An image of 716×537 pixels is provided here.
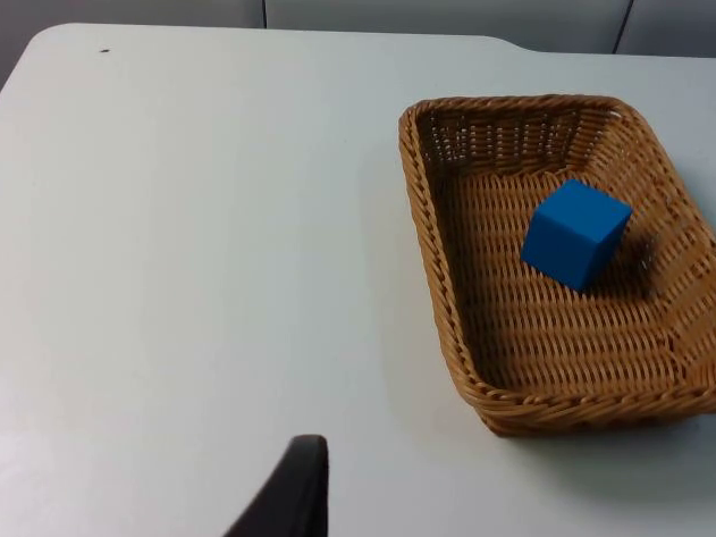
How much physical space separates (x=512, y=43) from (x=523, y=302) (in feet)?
1.235

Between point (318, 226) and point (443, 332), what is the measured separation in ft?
0.586

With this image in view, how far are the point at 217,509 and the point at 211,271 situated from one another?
188 millimetres

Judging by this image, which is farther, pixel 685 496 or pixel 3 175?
pixel 3 175

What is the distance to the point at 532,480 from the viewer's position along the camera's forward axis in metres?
0.424

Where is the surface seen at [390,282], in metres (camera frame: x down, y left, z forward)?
(0.010, -0.025, 0.528)

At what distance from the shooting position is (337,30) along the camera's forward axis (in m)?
0.820

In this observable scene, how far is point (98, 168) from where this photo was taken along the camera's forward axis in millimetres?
605

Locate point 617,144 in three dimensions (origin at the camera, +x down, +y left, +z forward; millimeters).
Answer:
(-101, -213, 576)

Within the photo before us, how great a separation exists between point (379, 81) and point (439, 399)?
37.3 cm

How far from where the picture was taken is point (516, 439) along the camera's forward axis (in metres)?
0.442

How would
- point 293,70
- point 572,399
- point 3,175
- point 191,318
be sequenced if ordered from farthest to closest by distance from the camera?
1. point 293,70
2. point 3,175
3. point 191,318
4. point 572,399

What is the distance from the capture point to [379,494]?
41.5 centimetres

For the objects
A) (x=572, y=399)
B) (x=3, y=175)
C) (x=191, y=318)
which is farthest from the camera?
(x=3, y=175)

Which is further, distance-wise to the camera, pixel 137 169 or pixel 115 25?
pixel 115 25

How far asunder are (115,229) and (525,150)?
34.6 centimetres

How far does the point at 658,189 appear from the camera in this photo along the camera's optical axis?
0.522 meters

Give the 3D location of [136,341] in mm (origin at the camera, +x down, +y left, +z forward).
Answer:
(50, 153, 484)

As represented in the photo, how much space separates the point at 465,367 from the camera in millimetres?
399

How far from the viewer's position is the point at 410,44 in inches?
29.86

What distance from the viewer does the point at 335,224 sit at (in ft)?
1.866

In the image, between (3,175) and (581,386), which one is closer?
(581,386)

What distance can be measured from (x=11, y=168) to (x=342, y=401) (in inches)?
14.25
